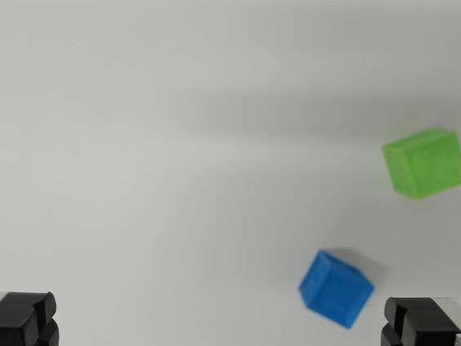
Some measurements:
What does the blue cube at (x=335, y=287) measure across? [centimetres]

Approximately 7.2 cm.

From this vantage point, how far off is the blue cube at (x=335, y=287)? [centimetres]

Approximately 43.6 cm.

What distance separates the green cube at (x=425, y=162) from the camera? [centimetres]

Approximately 41.3 cm.

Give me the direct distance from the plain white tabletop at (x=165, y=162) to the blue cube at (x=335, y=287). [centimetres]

Approximately 23.0 cm.

